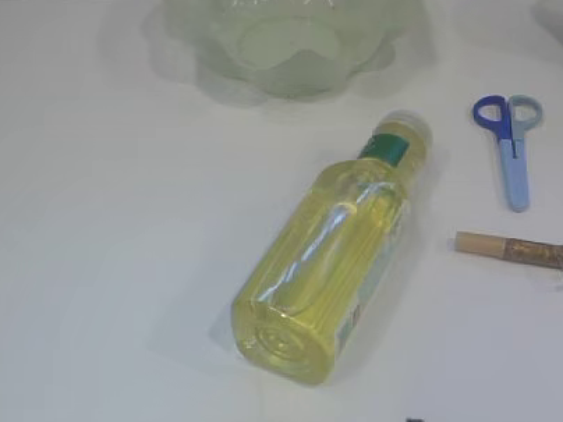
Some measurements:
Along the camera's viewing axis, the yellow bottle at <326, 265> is 37.9 cm out.
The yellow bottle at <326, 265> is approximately 6.4 cm in width.
